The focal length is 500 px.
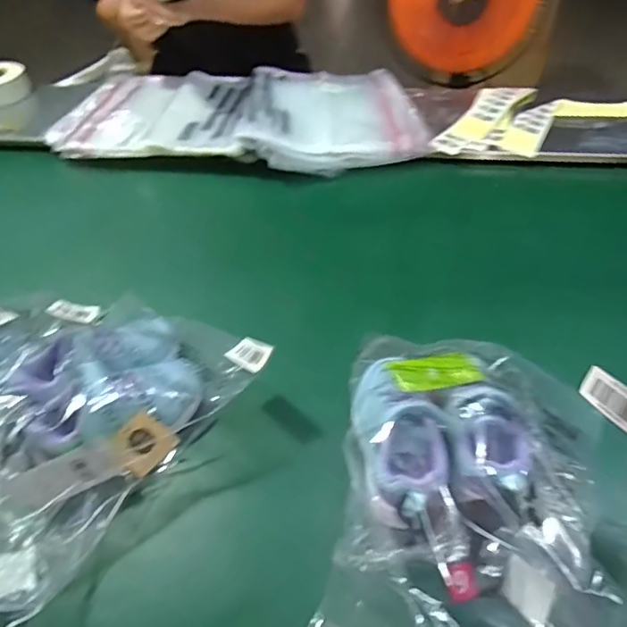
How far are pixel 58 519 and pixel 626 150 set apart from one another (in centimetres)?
88.8

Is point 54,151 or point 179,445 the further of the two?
point 54,151

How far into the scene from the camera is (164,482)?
44.3 centimetres

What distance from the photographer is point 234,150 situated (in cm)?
78.5

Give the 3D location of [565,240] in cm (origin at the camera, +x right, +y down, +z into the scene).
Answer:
(41.4, -11.9, 82.5)

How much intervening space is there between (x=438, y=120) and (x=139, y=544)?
0.77 meters

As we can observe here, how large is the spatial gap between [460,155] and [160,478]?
0.64 metres

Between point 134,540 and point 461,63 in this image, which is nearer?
point 134,540

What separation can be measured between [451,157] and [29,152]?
2.330 ft

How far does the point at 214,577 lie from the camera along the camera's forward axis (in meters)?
0.40

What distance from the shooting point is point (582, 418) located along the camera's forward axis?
18.81 inches

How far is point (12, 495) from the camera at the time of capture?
1.293 ft

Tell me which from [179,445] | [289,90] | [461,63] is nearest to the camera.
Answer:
[179,445]

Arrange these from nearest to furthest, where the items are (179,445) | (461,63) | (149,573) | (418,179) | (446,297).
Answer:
(149,573)
(179,445)
(446,297)
(418,179)
(461,63)

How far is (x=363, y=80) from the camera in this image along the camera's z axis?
0.95m

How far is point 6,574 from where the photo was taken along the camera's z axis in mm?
378

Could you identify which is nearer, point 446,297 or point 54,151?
point 446,297

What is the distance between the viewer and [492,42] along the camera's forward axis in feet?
3.27

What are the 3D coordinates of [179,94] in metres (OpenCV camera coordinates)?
(-0.242, -0.398, 0.913)

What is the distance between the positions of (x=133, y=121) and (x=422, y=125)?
485 millimetres

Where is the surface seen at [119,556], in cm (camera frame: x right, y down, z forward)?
(-15.5, 19.4, 40.1)

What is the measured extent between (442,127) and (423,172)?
4.23 inches

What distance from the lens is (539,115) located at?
0.84 m
